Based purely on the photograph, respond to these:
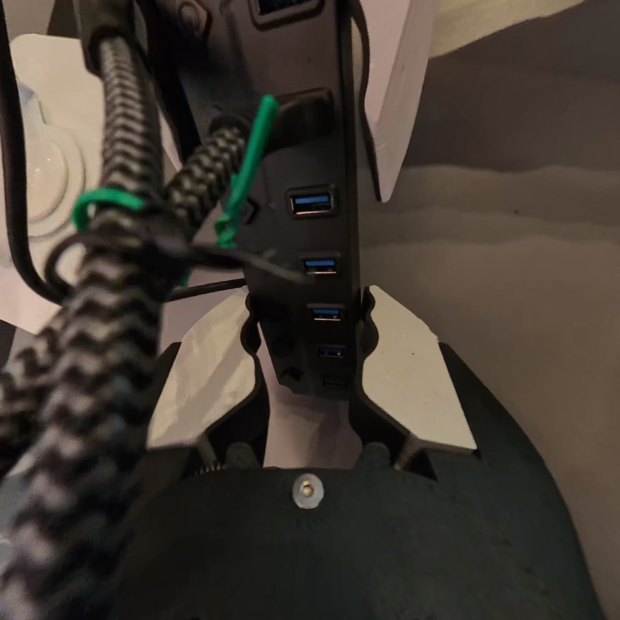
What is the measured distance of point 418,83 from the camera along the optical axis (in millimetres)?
64

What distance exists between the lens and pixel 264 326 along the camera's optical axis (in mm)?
121

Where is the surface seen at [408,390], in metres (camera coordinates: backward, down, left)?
(-0.072, 0.023, -0.027)

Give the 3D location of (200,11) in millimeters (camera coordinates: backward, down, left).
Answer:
(-62, -71, 26)

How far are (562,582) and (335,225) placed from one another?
3.56 inches

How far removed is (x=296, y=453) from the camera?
16.4 cm

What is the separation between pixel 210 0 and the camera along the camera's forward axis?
61 millimetres

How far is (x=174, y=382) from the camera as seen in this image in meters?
0.075

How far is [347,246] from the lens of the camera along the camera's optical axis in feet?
0.296

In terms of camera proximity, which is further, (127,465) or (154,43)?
(154,43)

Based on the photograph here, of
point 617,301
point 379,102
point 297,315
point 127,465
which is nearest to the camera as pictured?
point 127,465

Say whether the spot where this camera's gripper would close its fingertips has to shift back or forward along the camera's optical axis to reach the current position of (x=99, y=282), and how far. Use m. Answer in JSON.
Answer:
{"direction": "back", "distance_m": 0.109}

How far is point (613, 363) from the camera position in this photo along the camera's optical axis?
0.133 metres

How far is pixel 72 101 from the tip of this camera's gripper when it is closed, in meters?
0.243

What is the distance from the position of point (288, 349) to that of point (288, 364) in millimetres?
13

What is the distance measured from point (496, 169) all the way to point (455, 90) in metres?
0.053

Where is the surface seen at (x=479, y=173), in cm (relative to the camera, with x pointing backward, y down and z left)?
(-14.7, -7.7, -9.6)

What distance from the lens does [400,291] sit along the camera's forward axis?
0.154m

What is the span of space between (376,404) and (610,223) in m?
0.168

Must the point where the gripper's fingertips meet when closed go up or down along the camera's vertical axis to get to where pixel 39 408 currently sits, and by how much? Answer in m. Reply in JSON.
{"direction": "down", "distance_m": 0.025}

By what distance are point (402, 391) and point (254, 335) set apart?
0.193ft

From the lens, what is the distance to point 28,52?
21.0cm

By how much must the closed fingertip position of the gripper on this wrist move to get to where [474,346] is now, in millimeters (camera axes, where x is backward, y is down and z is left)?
(-3, 31, -92)

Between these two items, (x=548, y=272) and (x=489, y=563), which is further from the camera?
(x=548, y=272)

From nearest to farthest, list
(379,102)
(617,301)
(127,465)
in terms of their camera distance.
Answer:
1. (127,465)
2. (379,102)
3. (617,301)

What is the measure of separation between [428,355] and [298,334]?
0.183 feet

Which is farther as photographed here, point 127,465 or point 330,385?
point 330,385
